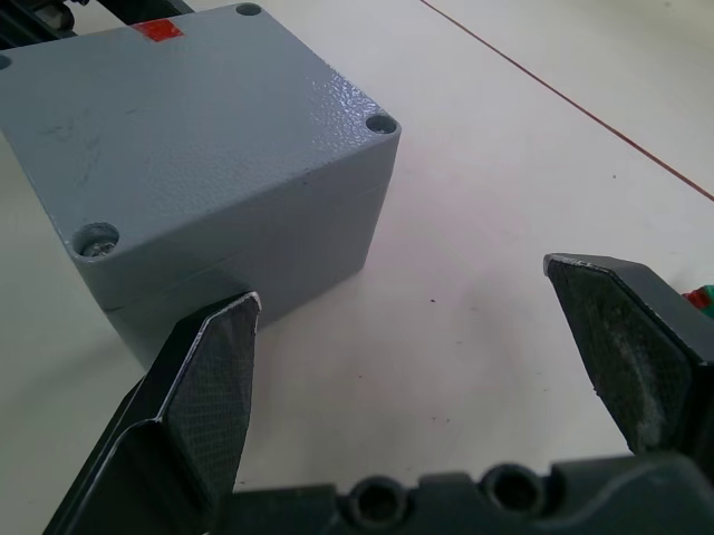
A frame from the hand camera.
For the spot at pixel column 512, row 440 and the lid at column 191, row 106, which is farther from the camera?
the spot at pixel column 512, row 440
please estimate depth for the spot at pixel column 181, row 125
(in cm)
~8.7 centimetres
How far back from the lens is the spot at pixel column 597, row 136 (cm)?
~22.1 centimetres
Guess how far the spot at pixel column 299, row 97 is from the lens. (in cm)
~9.9 centimetres
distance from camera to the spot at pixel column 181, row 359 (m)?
~0.072 metres
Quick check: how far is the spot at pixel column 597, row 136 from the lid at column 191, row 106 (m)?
~0.207 metres
